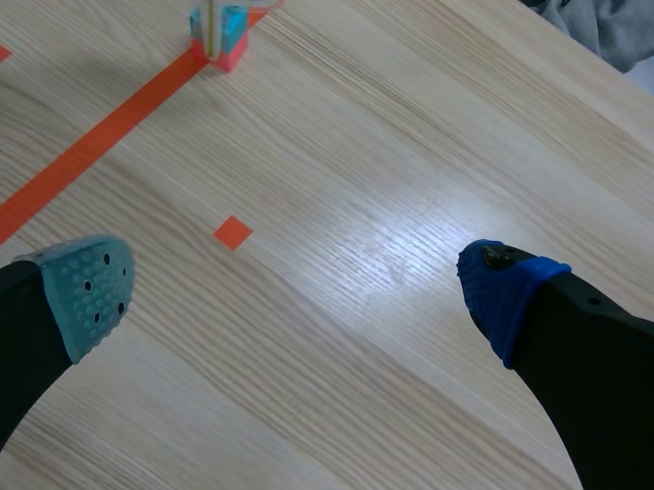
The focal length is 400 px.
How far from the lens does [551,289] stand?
81 millimetres

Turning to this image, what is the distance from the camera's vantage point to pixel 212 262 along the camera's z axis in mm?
275

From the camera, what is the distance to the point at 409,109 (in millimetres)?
354

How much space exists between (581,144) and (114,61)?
42.3cm

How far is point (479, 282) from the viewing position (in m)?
0.104

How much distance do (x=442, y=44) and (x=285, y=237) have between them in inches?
10.07

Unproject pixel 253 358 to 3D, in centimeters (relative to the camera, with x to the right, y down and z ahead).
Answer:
(-5.2, 7.6, 26.2)

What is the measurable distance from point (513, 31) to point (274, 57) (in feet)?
0.853

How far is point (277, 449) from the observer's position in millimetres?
248

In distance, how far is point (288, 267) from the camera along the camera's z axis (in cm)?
28.6

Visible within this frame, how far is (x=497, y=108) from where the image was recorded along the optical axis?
37.7 centimetres

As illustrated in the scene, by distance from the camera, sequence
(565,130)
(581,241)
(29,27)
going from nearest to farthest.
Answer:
1. (29,27)
2. (581,241)
3. (565,130)

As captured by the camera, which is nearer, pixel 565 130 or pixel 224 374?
pixel 224 374

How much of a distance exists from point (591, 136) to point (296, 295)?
337 mm

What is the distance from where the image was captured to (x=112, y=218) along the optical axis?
269 mm

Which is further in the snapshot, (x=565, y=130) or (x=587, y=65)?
(x=587, y=65)

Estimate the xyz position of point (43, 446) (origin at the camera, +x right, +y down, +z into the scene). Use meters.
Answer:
(-0.163, 0.115, 0.222)

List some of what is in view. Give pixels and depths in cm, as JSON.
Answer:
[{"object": "holder", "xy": [225, 34], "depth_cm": 29.0}]
